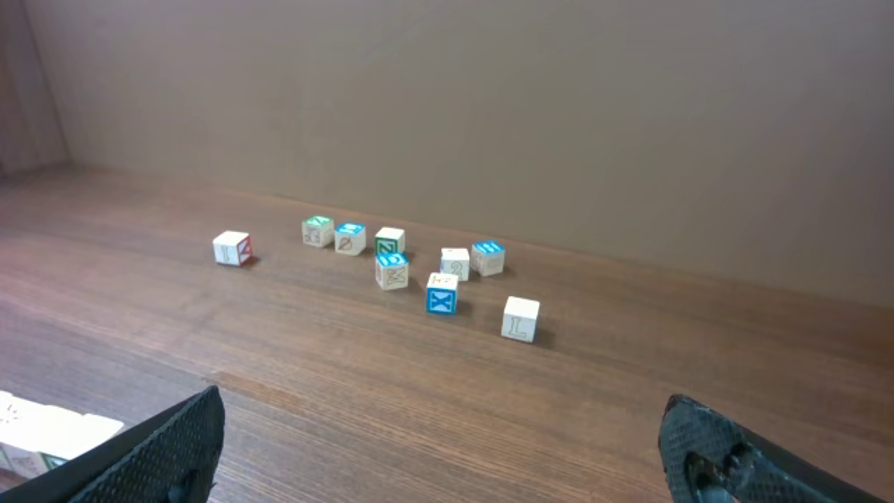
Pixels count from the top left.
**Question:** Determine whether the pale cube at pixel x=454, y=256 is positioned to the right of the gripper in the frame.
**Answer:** yes

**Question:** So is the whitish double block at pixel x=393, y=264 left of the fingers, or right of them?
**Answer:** left

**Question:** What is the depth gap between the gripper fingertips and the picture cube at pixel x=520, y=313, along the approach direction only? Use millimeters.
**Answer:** 289 millimeters

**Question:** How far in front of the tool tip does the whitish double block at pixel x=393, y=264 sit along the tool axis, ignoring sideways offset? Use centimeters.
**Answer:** 36.9 centimeters

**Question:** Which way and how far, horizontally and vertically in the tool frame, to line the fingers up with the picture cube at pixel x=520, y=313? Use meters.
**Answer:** 0.070 meters right and 0.158 meters down

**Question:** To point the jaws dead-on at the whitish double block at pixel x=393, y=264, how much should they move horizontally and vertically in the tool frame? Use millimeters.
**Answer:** 56 millimeters left and 147 millimeters down

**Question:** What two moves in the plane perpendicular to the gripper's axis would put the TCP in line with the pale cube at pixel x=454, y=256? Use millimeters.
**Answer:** 11 millimeters right and 153 millimeters down

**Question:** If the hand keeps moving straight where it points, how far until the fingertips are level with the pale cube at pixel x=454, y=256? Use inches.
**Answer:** 15.8 inches

